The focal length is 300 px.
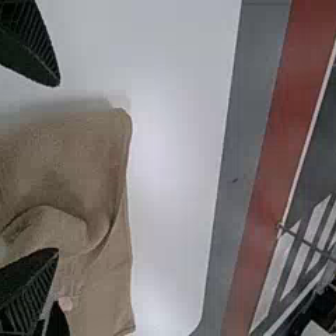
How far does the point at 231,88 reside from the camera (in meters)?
1.84

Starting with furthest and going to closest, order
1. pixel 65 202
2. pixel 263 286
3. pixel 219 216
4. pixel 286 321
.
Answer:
pixel 286 321, pixel 263 286, pixel 219 216, pixel 65 202

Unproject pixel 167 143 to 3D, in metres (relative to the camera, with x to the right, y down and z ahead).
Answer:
(0.000, -0.039, 0.480)

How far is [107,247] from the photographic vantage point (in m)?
0.47

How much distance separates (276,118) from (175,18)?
2178mm

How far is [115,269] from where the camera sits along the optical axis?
51.2 centimetres

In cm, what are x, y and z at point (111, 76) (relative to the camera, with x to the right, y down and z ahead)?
(-6.7, -11.0, 36.6)

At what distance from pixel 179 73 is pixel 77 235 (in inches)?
10.24

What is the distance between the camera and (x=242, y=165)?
2.35 metres

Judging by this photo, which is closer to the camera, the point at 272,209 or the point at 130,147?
the point at 130,147

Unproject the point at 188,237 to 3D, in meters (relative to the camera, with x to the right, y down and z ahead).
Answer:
(0.044, 0.147, 0.642)

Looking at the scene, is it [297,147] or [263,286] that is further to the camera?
[263,286]

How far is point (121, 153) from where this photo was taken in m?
0.38

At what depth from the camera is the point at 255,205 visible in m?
2.83

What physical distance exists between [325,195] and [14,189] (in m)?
4.76

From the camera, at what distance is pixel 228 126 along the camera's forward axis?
6.527 ft

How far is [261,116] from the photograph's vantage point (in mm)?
2208

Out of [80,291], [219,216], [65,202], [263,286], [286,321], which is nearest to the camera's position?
[65,202]

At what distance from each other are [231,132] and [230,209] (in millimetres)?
773

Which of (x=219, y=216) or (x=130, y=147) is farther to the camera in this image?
(x=219, y=216)

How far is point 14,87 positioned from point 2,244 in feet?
0.62

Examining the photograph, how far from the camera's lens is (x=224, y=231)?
8.675 ft

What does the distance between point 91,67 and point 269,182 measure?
8.858 feet
